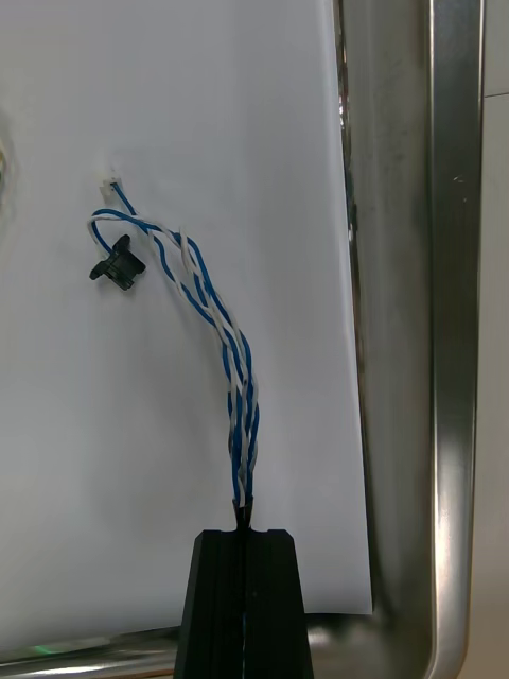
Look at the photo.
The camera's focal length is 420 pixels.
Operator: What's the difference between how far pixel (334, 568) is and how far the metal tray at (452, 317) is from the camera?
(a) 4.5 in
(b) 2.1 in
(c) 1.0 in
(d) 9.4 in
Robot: (b) 2.1 in
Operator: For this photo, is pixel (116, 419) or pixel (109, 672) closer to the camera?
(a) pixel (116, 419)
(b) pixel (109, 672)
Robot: (a) pixel (116, 419)
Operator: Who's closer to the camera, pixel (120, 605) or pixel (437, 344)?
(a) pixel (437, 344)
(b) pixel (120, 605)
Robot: (a) pixel (437, 344)
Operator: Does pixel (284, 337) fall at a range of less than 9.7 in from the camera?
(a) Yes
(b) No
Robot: (a) Yes
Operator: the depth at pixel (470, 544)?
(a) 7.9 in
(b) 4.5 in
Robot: (b) 4.5 in
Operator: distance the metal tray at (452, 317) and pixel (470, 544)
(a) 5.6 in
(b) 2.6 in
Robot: (b) 2.6 in
